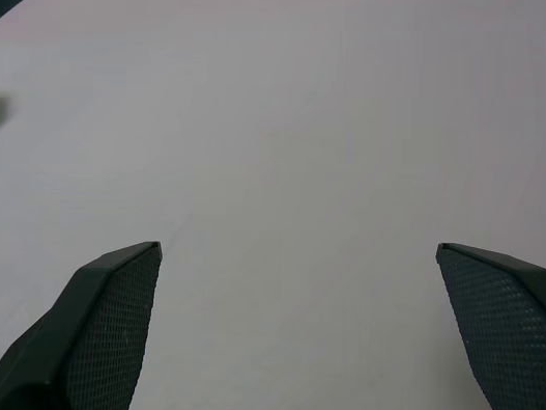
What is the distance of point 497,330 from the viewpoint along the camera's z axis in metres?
0.08

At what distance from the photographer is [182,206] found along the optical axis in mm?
258

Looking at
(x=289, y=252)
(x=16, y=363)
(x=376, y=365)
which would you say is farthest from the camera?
(x=289, y=252)

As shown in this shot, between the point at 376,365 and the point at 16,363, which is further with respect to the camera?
the point at 376,365

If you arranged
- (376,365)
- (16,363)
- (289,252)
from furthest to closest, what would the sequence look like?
(289,252) → (376,365) → (16,363)

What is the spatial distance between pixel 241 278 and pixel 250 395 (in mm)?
60

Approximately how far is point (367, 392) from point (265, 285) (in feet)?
0.23

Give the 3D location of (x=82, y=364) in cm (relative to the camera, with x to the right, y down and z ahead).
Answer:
(-2.9, 2.4, 6.0)

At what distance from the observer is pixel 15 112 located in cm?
44.1

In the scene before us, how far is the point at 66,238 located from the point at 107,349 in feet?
0.75

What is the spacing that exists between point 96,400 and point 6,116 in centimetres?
48.2

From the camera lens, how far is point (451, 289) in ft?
0.32

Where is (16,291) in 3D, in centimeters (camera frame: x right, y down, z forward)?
(-16.2, 5.4, 24.7)

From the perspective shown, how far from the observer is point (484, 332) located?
0.08m

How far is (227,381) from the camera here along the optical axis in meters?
0.17

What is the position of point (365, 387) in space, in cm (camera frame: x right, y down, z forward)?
(3.6, 7.1, 15.7)

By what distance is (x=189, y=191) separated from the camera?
0.27 meters

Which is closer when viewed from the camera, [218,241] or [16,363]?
[16,363]

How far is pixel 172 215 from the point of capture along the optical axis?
256 millimetres

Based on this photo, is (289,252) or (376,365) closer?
(376,365)

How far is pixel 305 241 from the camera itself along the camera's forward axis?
0.22 meters
